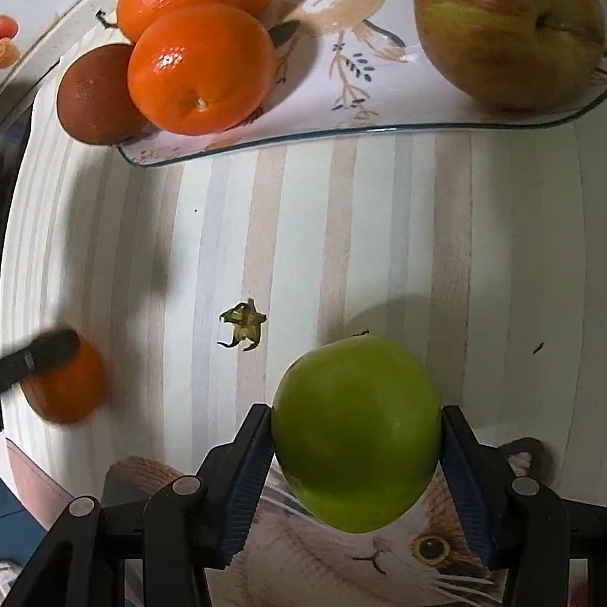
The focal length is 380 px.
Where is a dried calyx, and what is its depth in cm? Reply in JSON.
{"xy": [242, 324], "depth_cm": 16.1}
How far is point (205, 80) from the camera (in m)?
0.11
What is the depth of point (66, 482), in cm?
22.2
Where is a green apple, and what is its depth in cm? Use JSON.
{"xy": [355, 429], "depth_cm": 8.9}
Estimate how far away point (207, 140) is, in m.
0.15
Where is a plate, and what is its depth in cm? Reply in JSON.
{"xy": [357, 106], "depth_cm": 13.3}
